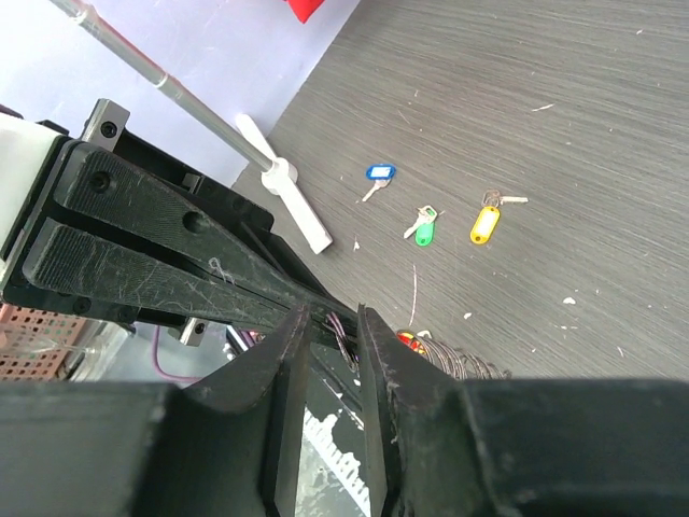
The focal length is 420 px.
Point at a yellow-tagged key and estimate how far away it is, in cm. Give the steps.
Location: (489, 215)
Opposite edges: (475, 244), (493, 207)
Size in pixels = sqrt((493 - 475)**2 + (244 - 207)**2) = 41 px
Real size ~ 4.9 cm
Depth = focal length * real size / size in pixels = 420 * 4.9 / 41 = 50.2 cm
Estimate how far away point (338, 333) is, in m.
0.163
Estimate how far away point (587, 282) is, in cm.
43.0
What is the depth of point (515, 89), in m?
0.540
